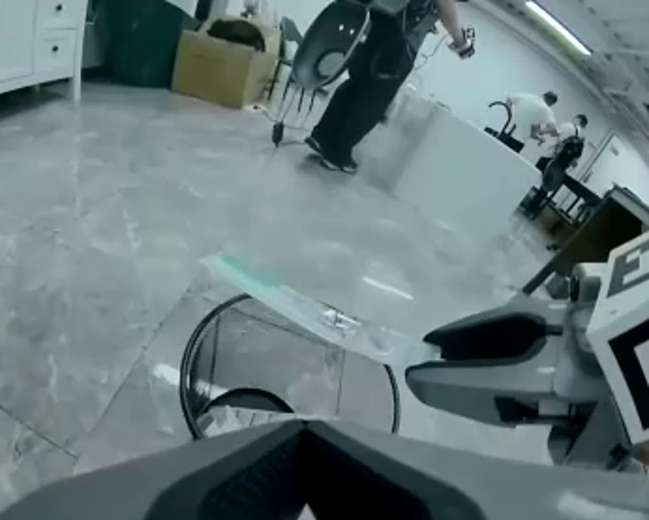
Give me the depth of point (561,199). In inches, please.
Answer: Maybe 156.8 in.
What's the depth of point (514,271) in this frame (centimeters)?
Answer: The depth is 164.2 cm.
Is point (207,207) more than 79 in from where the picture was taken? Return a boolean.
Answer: false
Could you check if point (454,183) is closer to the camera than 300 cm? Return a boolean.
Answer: true
